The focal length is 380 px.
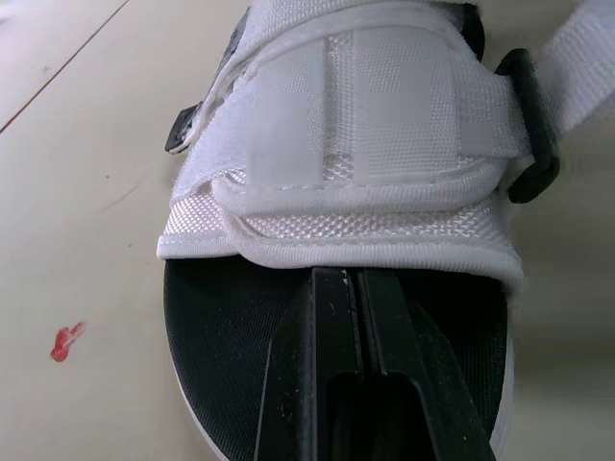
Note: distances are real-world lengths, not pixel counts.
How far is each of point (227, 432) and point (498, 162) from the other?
0.280ft

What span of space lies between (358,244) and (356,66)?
4.2 cm

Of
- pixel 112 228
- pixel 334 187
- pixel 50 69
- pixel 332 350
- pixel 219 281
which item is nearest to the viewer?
pixel 332 350

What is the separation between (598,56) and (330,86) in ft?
0.203

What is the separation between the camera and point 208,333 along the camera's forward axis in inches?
3.90

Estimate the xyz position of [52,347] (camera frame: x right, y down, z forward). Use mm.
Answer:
(-92, 42, 132)

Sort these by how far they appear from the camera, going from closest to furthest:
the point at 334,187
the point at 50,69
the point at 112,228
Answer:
the point at 334,187 < the point at 112,228 < the point at 50,69

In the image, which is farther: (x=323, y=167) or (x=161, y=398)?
(x=161, y=398)

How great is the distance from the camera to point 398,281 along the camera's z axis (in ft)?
0.253

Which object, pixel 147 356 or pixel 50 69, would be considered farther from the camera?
pixel 50 69

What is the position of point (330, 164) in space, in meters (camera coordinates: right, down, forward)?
(0.004, -0.014, 0.082)

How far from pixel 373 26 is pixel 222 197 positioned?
0.179 feet

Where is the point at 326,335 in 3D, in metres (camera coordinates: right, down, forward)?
(0.003, 0.018, 0.062)

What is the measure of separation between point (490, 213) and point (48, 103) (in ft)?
0.925

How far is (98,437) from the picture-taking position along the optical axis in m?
0.105

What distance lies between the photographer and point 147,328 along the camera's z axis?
0.124 metres

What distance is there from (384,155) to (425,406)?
0.049 m

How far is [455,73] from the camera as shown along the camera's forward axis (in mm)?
87

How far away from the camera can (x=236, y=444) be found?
83 mm

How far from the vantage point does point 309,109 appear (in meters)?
0.087

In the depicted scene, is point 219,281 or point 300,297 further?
point 219,281

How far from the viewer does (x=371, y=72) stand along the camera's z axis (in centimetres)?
8.6

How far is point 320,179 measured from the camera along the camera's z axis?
0.082 m
